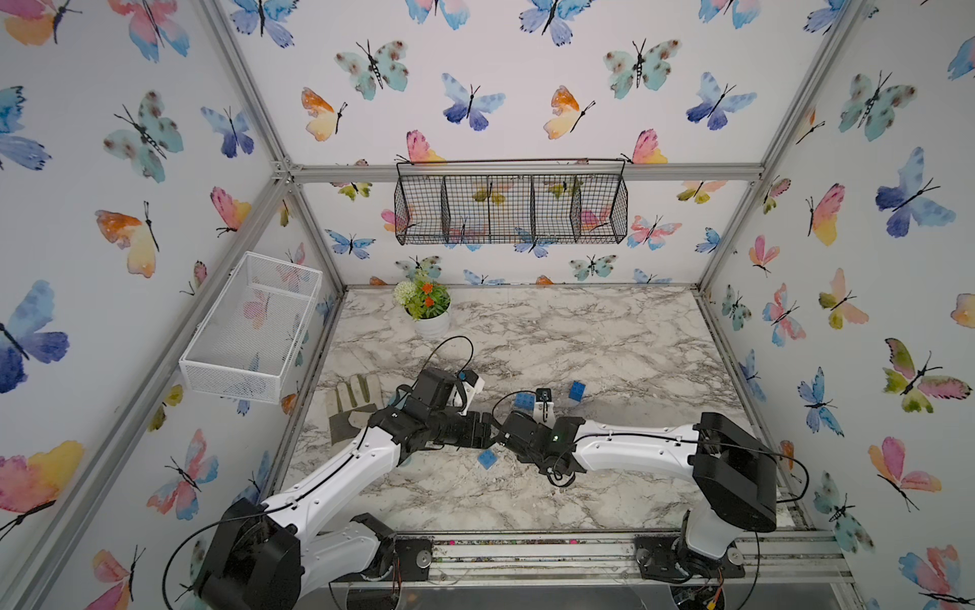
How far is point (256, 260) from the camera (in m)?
0.762
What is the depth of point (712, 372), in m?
1.029
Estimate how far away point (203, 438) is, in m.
0.725
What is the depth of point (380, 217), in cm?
106.9
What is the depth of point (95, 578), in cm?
52.2
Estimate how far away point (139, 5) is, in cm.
60.3
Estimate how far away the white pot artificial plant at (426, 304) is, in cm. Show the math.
True span ≈ 11.5 cm
Endpoints: (407, 317), (445, 291)
Span in the image = √((445 - 407)² + (317 - 291)²) = 46 px
Focal length ≈ 380 px
Depth = focal length · true span / span in the image = 380 · 11.5 / 46 = 95.0 cm
